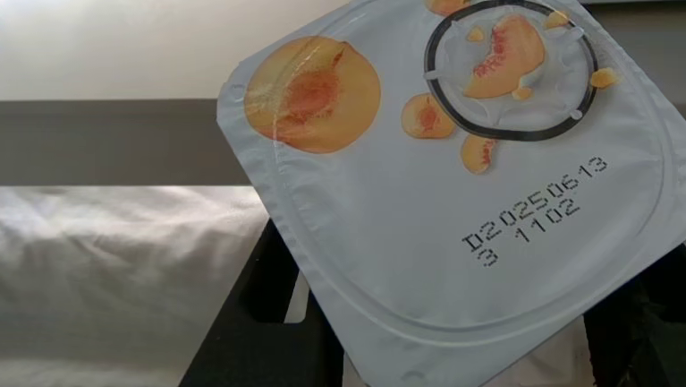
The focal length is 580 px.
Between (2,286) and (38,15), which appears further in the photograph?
(2,286)

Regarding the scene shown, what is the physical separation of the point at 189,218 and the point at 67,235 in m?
0.175

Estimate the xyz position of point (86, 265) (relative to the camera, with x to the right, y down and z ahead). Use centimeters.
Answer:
(-35.2, 9.9, 84.9)

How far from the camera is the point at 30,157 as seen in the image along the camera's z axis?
54.8cm

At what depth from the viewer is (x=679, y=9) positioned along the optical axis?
0.517 meters

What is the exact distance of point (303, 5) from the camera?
0.588 metres

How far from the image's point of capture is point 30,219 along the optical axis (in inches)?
34.52

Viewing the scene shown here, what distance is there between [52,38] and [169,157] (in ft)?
0.589

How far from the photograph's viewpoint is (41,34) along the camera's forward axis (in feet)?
1.930

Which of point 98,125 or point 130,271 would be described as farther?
point 130,271

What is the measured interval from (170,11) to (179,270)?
1.186 ft

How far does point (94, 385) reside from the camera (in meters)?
0.880

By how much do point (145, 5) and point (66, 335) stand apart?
1.723ft

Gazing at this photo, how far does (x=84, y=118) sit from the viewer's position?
0.508 meters

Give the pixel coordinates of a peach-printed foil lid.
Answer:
[459, 193]

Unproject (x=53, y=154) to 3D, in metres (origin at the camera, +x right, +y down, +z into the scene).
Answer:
(-0.253, -0.035, 0.541)

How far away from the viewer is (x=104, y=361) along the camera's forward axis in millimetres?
892

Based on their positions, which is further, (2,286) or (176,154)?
(2,286)
